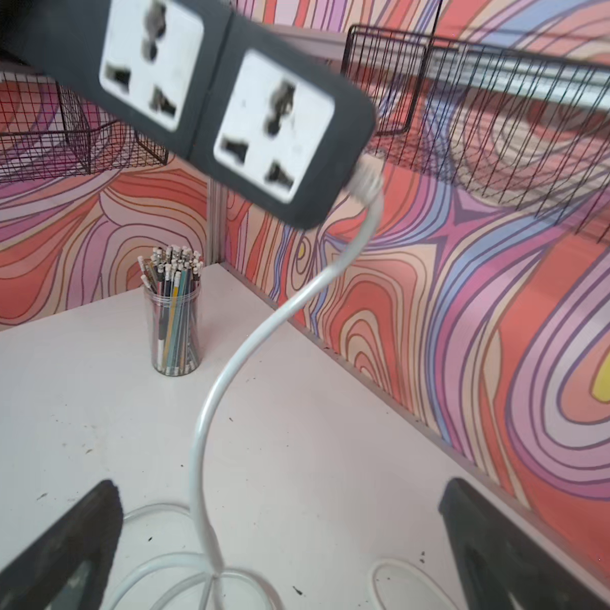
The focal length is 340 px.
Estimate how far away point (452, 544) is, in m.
0.092
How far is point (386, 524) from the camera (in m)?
0.432
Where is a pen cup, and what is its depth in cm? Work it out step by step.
Pixel: (171, 312)
Edge pixels: (148, 330), (198, 330)
Span in pixels = 198 - 148 = 50 px
True span ≈ 7.5 cm
Distance from the camera = focal length * true span / span in pixels = 340 * 7.5 / 50 = 51.0 cm
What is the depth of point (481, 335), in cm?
48.6
